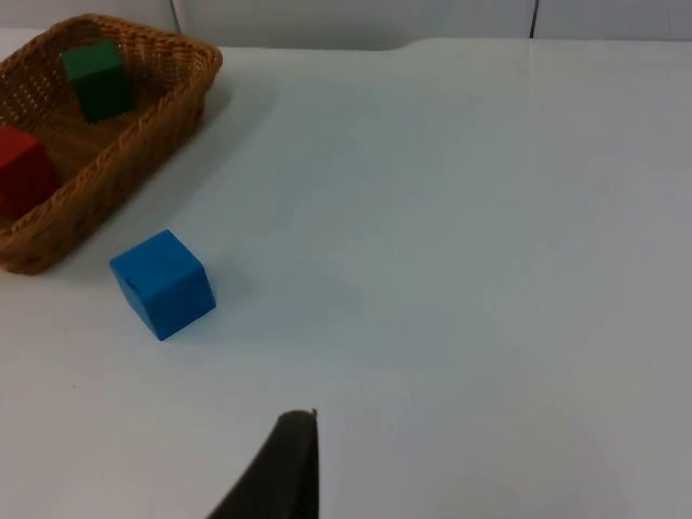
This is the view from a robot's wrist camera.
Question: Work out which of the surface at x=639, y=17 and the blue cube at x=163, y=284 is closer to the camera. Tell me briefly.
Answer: The blue cube at x=163, y=284 is the nearer one.

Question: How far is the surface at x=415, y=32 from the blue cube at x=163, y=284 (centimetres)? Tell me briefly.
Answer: ~43.8 centimetres

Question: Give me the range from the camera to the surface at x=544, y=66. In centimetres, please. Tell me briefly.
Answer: The camera is 67.9 centimetres from the surface at x=544, y=66.

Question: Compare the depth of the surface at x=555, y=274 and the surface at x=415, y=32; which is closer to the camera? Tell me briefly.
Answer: The surface at x=555, y=274 is closer.

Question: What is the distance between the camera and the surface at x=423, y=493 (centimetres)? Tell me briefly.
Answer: Close to 39.6 centimetres.

